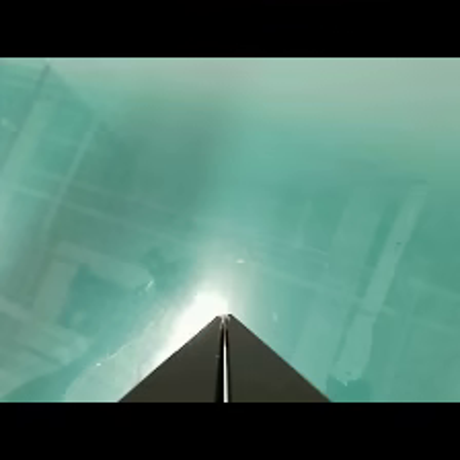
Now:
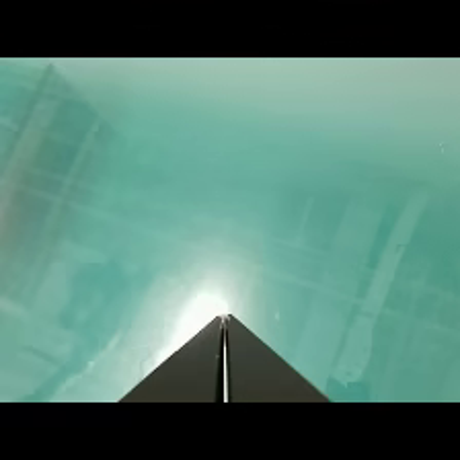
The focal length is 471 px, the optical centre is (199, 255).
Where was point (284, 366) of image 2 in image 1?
on the gripper
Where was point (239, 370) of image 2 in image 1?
on the gripper
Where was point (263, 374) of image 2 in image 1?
on the gripper
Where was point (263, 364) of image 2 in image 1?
on the gripper
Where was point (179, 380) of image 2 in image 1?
on the gripper
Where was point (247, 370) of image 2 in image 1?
on the gripper
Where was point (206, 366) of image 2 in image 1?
on the gripper
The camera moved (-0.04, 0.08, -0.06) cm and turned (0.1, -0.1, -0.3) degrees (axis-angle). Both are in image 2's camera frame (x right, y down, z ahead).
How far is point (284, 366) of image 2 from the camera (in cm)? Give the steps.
In image 1: it moves with the camera, so can't triangulate
Estimated depth: about 12.1 cm
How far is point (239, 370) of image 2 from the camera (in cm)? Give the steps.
In image 1: it moves with the camera, so can't triangulate
Estimated depth: about 12.5 cm
